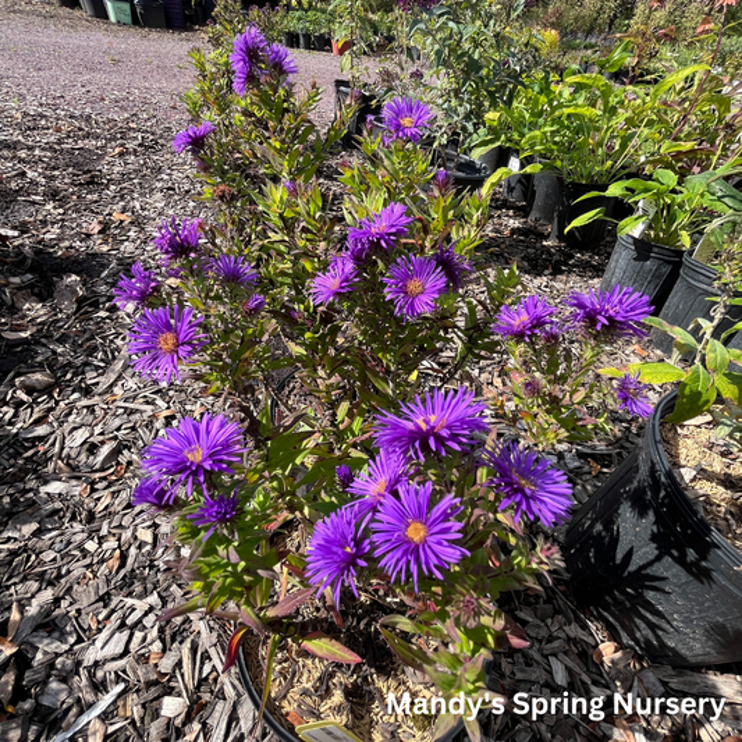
* **camera depth of the nursery container @ <643, 269> (inches):** 51.8
* **camera range to pixel <102, 556> (inches):** 33.1
* **larger camera distance pixel <113, 191> or pixel <77, 620>:** pixel <113, 191>
* **pixel <309, 325> depth value (inches):** 27.6
